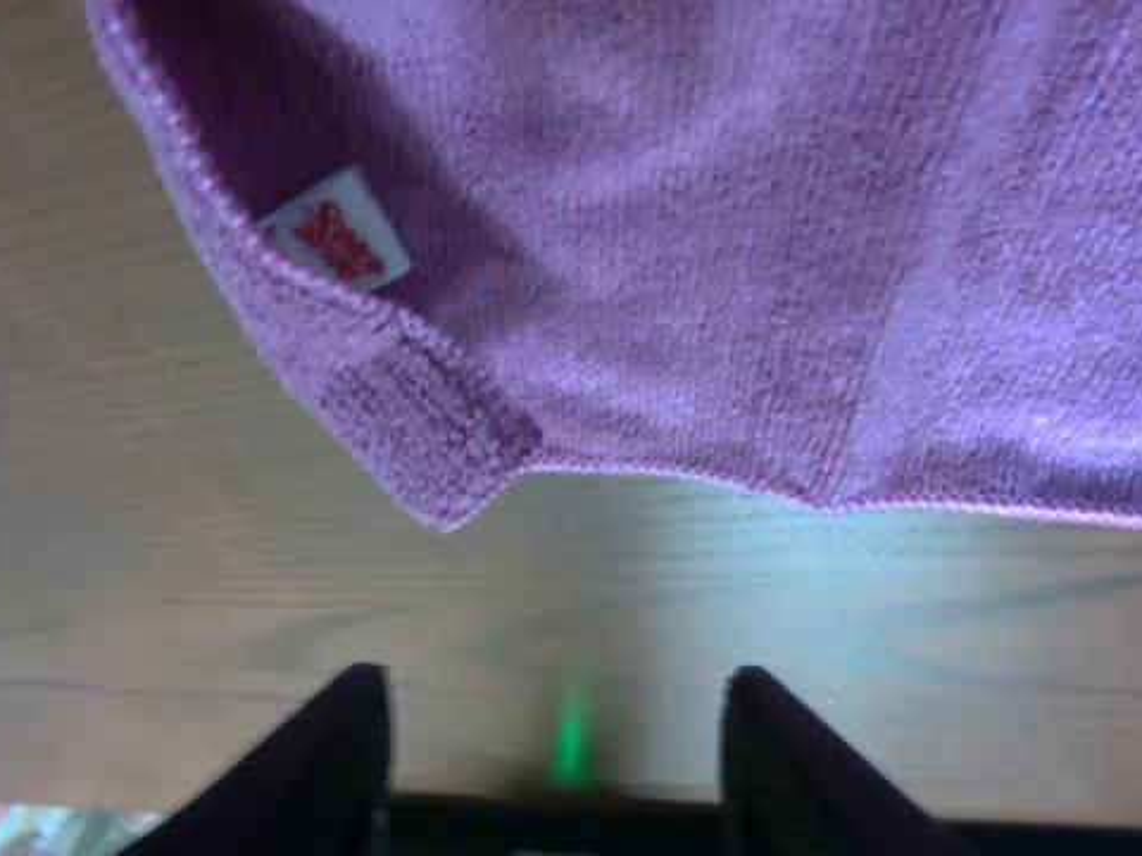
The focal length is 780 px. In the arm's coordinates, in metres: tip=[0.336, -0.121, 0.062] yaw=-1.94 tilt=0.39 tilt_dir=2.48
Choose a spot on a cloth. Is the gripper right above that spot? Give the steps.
Cloth: pixel (857, 250)
Going straight down, the gripper lands at: (590, 334)
Gap right in the picture ~ 0.041 m
Gap up in the picture ~ 0.023 m
Picture right, in the arm's axes = (cos(yaw), sin(yaw)) = (cos(-1.94), sin(-1.94)) = (-0.361, -0.933)
Picture up, in the arm's axes = (-sin(yaw), cos(yaw)) = (0.933, -0.361)
Move = gap right * picture right + gap up * picture up = 0.041 * (-0.361, -0.933) + 0.023 * (0.933, -0.361) = (0.007, -0.047) m
New position = tip + move = (0.336, -0.121) + (0.007, -0.047) = (0.343, -0.168) m
Distance to move = sqrt(0.007**2 + (-0.047)**2) = 0.048 m
Lined up (within 0.02 m)? 0.048 >= 0.02, so no
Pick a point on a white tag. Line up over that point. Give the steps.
White tag: pixel (334, 229)
Going straight down, the gripper lands at: (590, 334)
Gap right in the picture ~ -0.042 m
Gap up in the picture ~ 0.022 m
Picture right, in the arm's axes = (cos(yaw), sin(yaw)) = (cos(-1.94), sin(-1.94)) = (-0.361, -0.933)
Picture up, in the arm's axes = (-sin(yaw), cos(yaw)) = (0.933, -0.361)
Move = gap right * picture right + gap up * picture up = -0.042 * (-0.361, -0.933) + 0.022 * (0.933, -0.361) = (0.036, 0.031) m
New position = tip + move = (0.336, -0.121) + (0.036, 0.031) = (0.372, -0.090) m
Distance to move = sqrt(0.036**2 + 0.031**2) = 0.048 m
Lined up to begin with (within 0.02 m)? 0.048 >= 0.02, so no
